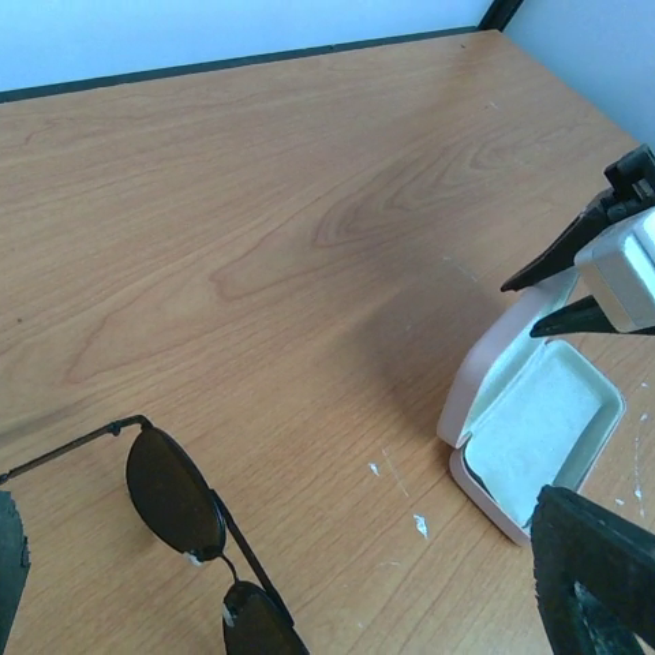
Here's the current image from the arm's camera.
Input: Which way is the case at pixel (531, 416) from the gripper, left or right?
A. right B. left
Output: A
Input: In the approach direction, what's the distance between the fingertips and the case at pixel (531, 416)?
A. 4.7cm B. 22.5cm C. 10.2cm
Output: B
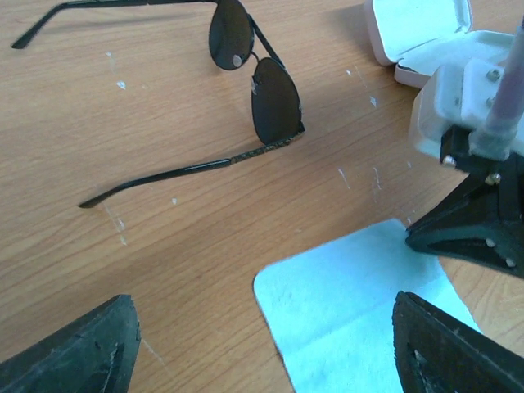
Input: Which way is the pale blue cloth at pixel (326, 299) from the gripper, left or right?
A. right B. left
Output: A
Input: In the approach direction, what's the distance between the fingertips and the case at pixel (419, 36)?
A. 54.0cm B. 30.5cm
Output: B
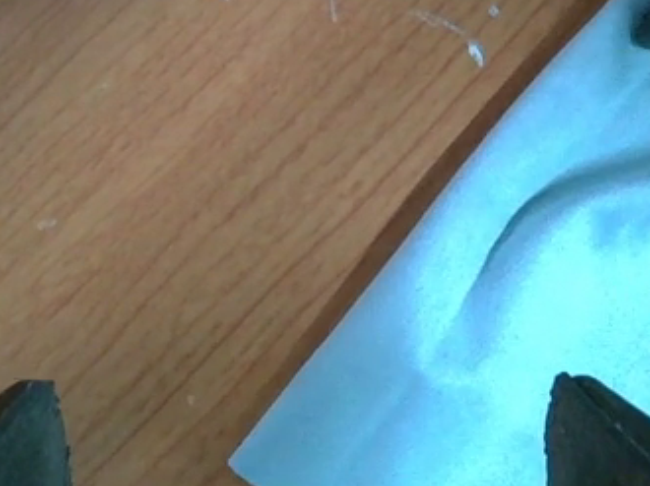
Input: Which way is the fabric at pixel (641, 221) from the gripper, left or right?
A. right B. left
Output: A
Input: In the approach direction, what's the distance between the fingertips and the fabric?
A. 3.2cm B. 5.4cm C. 1.9cm
Output: B
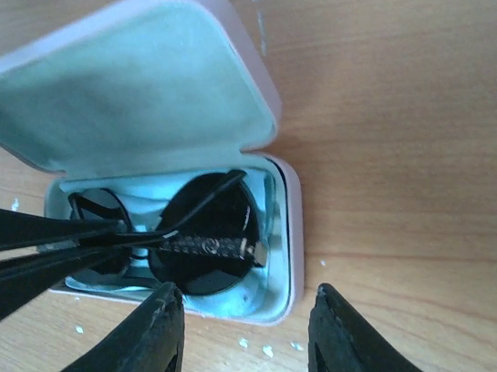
Input: Which way is the case lid from the gripper, left or right?
A. right B. left
Output: B
Input: In the approach direction, what's the distance between the fingertips and the case lid?
A. 7.4cm B. 10.4cm
Output: A
